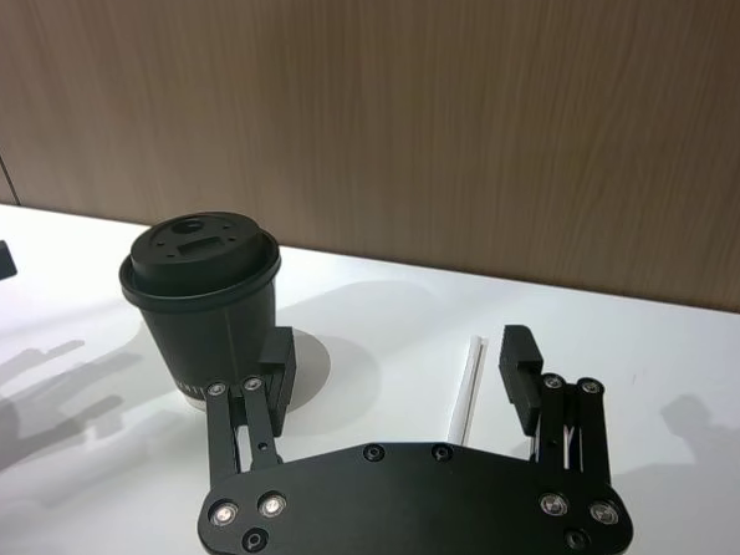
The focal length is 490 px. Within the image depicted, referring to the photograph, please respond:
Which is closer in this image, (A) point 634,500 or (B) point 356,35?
(A) point 634,500

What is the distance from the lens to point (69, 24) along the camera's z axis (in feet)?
1.47

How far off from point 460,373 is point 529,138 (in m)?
0.18

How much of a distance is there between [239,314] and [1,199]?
56.8 cm

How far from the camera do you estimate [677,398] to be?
327mm

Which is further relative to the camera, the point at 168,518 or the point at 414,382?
the point at 414,382

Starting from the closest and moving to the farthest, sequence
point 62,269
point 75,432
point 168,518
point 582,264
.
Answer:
point 168,518 < point 75,432 < point 582,264 < point 62,269

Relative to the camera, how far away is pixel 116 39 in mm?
436

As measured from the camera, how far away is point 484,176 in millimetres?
394

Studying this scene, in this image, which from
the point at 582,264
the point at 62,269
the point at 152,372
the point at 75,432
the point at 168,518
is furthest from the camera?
the point at 62,269

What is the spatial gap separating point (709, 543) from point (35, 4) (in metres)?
0.66

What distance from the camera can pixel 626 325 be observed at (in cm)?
38.3

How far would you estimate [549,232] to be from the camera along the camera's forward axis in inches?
15.74

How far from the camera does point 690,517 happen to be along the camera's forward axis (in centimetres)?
25.8

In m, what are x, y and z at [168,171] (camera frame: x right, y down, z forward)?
(-0.204, -0.108, 0.490)

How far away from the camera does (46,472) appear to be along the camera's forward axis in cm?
27.7

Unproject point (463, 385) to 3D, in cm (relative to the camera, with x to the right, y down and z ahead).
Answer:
(6.4, 7.4, 33.6)

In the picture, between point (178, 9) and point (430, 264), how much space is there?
1.010 ft

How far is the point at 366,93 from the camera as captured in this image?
0.39m

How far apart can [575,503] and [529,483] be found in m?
0.01

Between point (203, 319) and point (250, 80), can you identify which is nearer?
point (203, 319)

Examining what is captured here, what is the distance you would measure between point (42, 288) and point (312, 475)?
0.45 meters

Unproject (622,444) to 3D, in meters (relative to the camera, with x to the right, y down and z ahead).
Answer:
(0.154, 0.102, 0.296)
